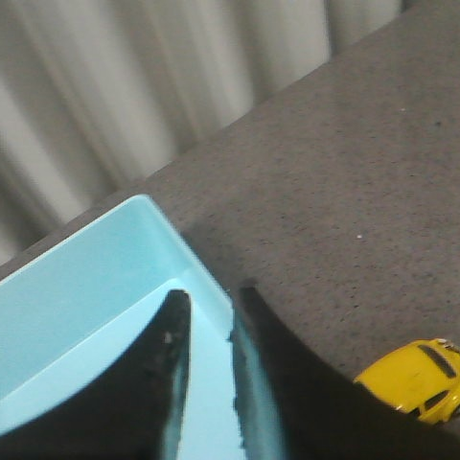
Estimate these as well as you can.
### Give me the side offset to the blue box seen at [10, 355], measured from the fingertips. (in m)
0.163 metres left

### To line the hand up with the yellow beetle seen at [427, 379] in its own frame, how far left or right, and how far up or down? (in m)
0.132 metres right, 0.119 metres down

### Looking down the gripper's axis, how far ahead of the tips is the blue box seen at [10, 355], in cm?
About 23.9 centimetres

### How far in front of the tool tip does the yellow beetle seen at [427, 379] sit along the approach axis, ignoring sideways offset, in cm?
About 12.9 centimetres

